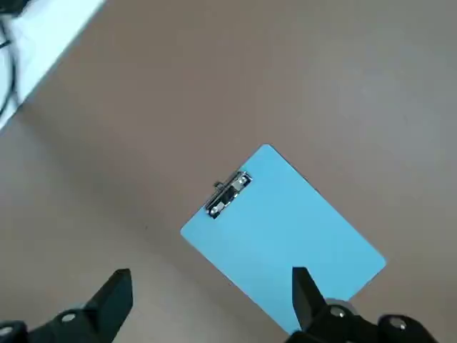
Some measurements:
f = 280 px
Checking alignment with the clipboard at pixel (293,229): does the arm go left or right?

The answer is right.

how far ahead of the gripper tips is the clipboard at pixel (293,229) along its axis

About 327 mm.

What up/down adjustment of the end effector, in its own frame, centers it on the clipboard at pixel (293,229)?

Shift 84 mm down.

